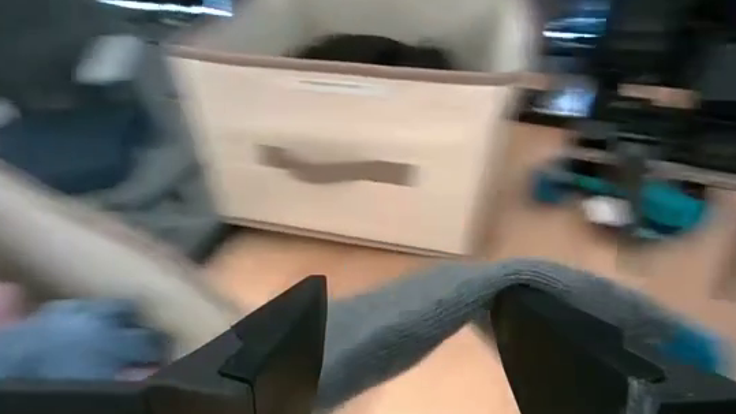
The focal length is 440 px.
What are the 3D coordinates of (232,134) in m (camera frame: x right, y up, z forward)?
(-0.130, 0.069, 0.424)

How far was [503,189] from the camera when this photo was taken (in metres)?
0.573

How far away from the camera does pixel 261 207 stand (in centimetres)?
48.4

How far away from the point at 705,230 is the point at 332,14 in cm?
53.1

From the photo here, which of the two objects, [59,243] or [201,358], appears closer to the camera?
[201,358]

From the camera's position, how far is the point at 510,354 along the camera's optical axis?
9.4 cm

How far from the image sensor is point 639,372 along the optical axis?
0.199 feet

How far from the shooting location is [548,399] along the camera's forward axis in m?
0.078

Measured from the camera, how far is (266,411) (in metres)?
0.063

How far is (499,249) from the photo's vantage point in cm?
49.5

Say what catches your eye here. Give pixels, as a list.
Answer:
- grey-blue sock (464, 314)

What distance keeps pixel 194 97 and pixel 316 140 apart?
0.384ft

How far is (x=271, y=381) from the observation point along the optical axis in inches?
2.56

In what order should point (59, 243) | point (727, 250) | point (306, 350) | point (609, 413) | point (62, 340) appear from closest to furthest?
point (609, 413)
point (306, 350)
point (62, 340)
point (59, 243)
point (727, 250)

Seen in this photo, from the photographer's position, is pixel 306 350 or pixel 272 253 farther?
pixel 272 253

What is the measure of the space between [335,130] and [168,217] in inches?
10.39

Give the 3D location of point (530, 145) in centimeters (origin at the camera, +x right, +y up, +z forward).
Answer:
(23.4, 8.8, 64.5)

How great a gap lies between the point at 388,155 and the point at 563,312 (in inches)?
12.97
